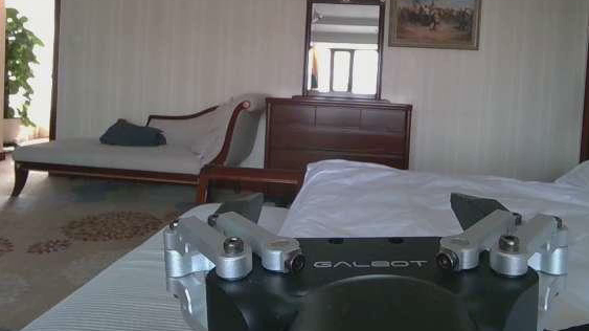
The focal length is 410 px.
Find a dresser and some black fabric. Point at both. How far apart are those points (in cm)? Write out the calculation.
Dresser: pixel (309, 130), depth ~ 329.8 cm
Black fabric: pixel (122, 133), depth ~ 349.7 cm
Difference across the image ~ 160.3 cm
Depth difference = 349.7 - 329.8 = 19.9 cm
Total distance = sqrt(difference across the image**2 + depth difference**2) = sqrt(160.3**2 + 19.9**2) = 161.5 cm
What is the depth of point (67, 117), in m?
3.90
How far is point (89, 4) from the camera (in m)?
3.87
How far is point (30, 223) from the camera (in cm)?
261.9
